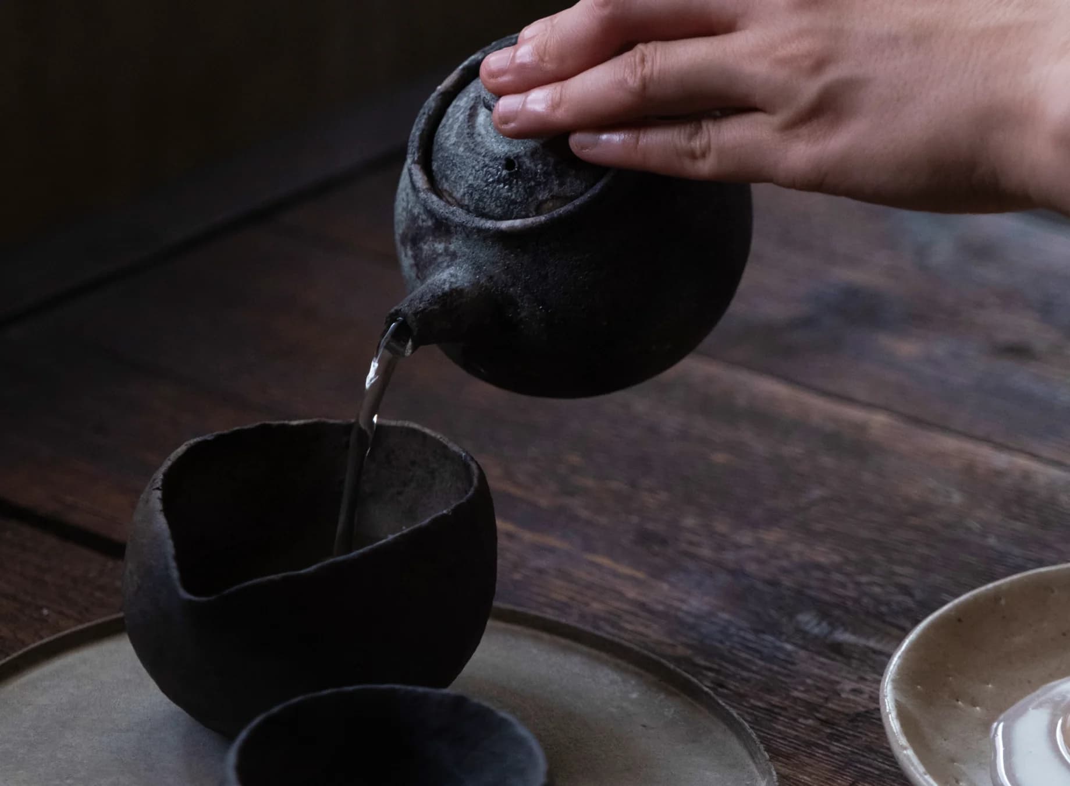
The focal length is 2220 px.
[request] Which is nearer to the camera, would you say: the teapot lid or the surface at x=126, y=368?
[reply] The teapot lid.
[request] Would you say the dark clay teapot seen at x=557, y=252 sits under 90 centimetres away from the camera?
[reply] Yes.
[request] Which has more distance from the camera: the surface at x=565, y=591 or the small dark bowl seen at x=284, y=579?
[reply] The surface at x=565, y=591.
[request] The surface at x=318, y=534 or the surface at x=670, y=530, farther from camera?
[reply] The surface at x=670, y=530.
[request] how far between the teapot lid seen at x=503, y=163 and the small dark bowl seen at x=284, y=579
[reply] Approximately 13.6 centimetres.
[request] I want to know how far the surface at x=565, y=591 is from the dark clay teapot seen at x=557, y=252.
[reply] Approximately 14.6 centimetres.
